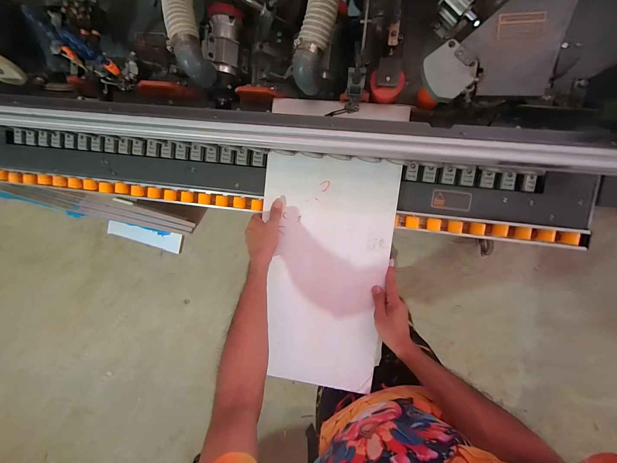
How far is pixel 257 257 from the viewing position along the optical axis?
0.529 metres

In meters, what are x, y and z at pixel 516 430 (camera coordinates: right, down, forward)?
(0.305, 0.292, 0.395)

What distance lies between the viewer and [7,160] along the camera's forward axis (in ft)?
2.346

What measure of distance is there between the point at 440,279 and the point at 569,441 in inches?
39.00

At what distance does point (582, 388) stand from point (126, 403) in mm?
2452

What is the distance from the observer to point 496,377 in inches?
50.40

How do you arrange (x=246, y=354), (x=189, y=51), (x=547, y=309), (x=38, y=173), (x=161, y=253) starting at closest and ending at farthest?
(x=246, y=354) → (x=189, y=51) → (x=38, y=173) → (x=547, y=309) → (x=161, y=253)

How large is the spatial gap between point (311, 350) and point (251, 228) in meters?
0.313

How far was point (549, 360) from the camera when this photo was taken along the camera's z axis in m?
1.278

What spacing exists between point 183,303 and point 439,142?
1.490 metres

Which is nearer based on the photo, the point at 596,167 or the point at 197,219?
the point at 596,167

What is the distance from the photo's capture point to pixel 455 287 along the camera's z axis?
131.9 cm

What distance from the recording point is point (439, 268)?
1.325 meters

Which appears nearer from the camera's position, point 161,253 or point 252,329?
point 252,329

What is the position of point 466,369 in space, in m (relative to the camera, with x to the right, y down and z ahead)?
(0.771, 0.674, 1.316)

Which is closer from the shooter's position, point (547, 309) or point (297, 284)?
point (297, 284)

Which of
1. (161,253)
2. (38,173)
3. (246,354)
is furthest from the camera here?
(161,253)

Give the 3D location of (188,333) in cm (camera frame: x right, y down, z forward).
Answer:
(-67.6, 57.4, 151.8)

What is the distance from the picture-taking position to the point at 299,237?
0.606 metres

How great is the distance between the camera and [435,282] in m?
1.347

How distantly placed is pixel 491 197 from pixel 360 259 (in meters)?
0.305

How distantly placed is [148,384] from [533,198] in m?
2.025

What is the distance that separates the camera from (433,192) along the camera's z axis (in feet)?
1.913
